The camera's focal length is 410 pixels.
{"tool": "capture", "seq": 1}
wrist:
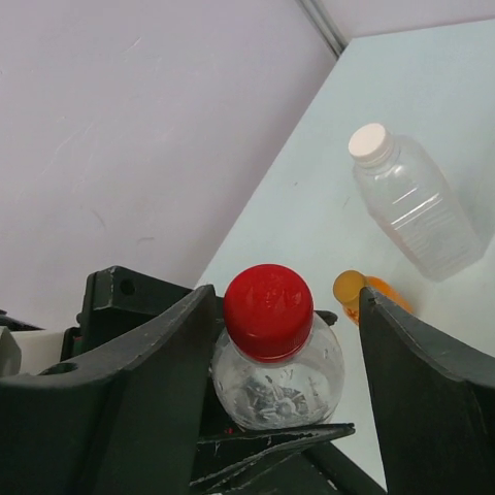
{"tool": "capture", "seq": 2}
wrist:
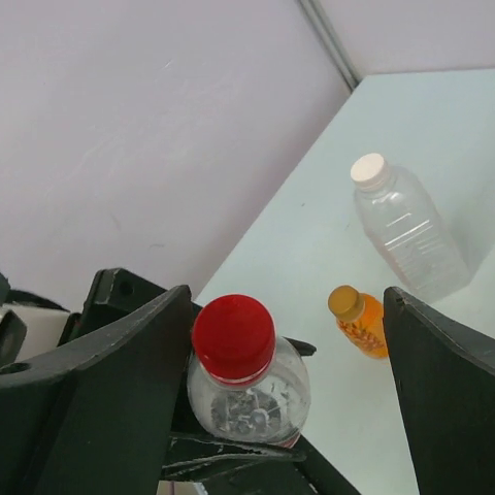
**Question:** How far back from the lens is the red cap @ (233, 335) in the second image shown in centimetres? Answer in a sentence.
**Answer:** It's roughly 15.4cm from the lens.

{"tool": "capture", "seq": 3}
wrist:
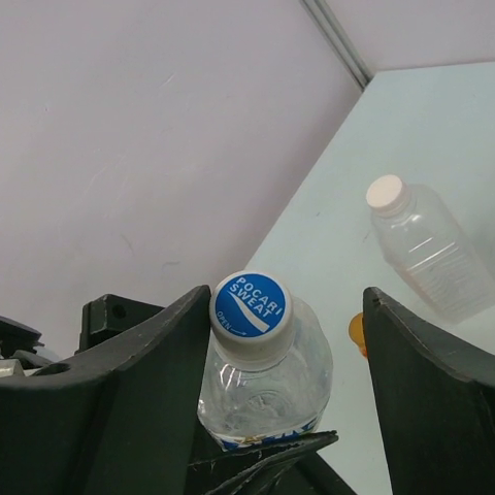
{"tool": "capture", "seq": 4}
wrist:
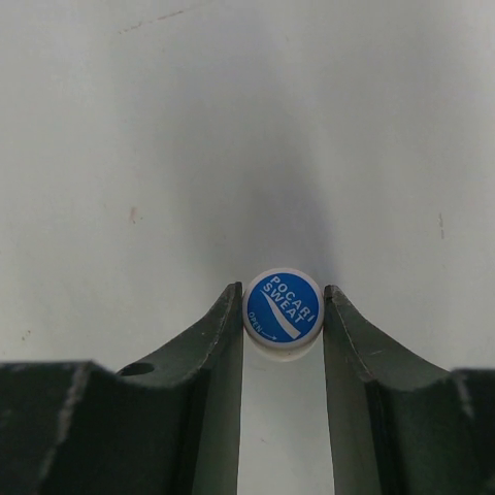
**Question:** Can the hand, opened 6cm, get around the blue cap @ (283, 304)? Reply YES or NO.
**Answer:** YES.

